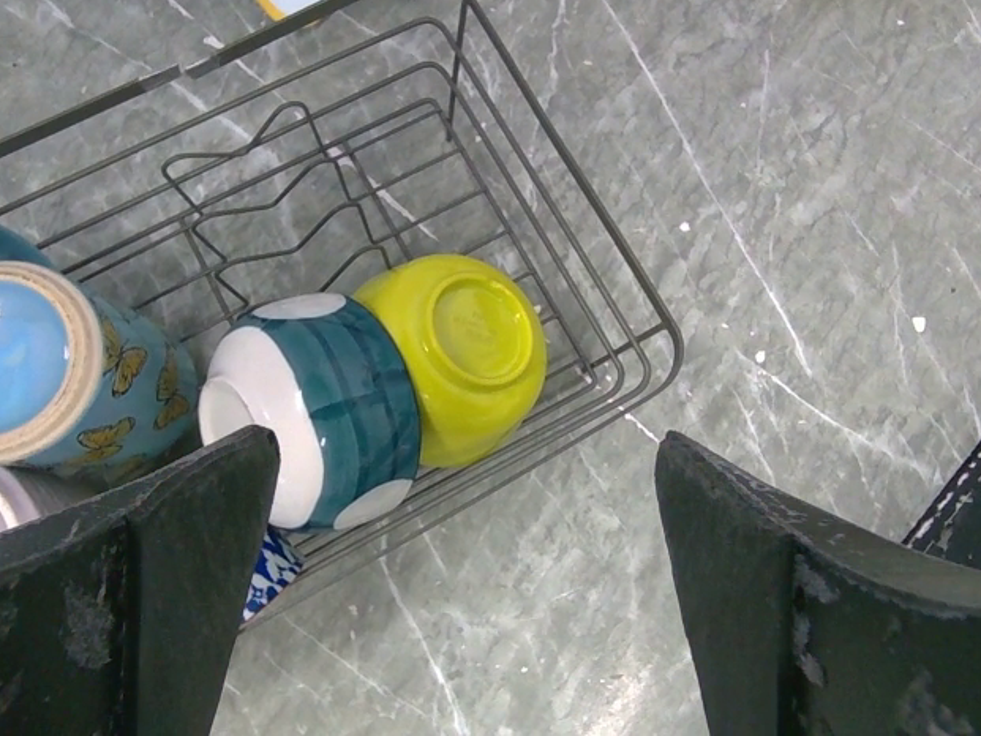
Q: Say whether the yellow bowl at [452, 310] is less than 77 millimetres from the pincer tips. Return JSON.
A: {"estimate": false}
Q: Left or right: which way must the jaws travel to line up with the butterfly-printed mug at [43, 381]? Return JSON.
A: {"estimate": "left"}
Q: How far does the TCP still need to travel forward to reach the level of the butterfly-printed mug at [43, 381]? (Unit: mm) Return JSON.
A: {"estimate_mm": 83}
